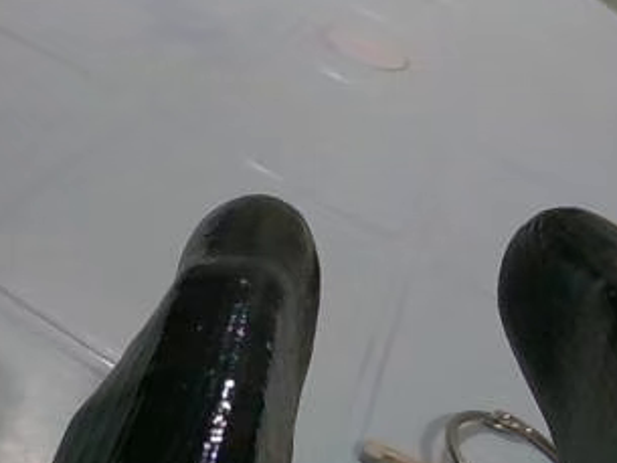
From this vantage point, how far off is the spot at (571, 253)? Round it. 3 in
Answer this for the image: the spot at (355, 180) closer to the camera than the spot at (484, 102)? Yes
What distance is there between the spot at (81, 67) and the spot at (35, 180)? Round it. 3 in
